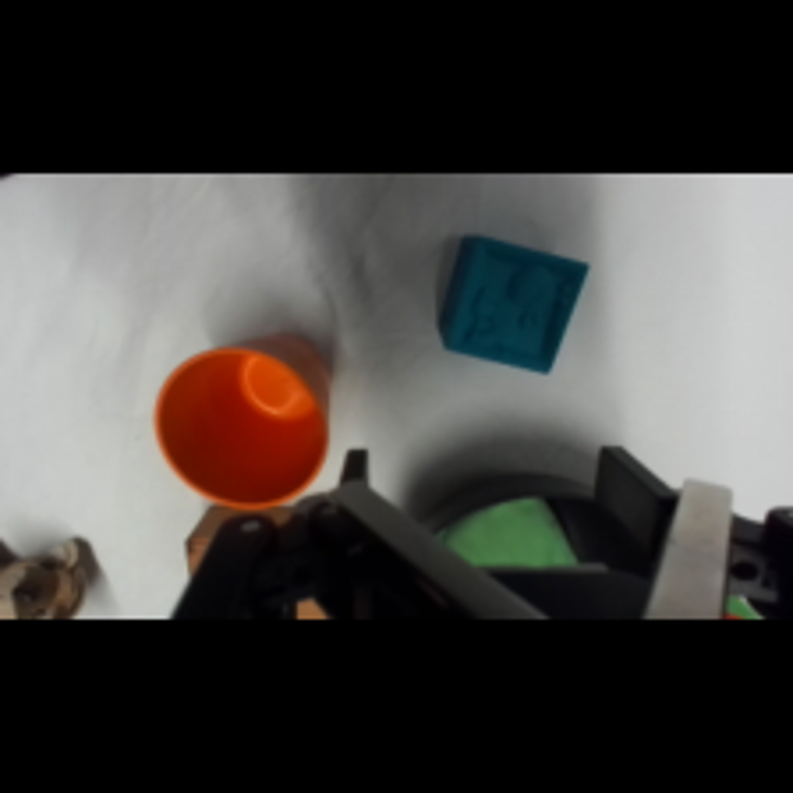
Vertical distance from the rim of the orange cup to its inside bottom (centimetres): 7.7
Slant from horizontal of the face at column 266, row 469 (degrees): 82
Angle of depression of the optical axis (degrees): 72
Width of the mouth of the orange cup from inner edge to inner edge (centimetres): 7.3
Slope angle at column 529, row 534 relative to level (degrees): 40
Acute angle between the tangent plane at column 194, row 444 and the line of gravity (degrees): 6
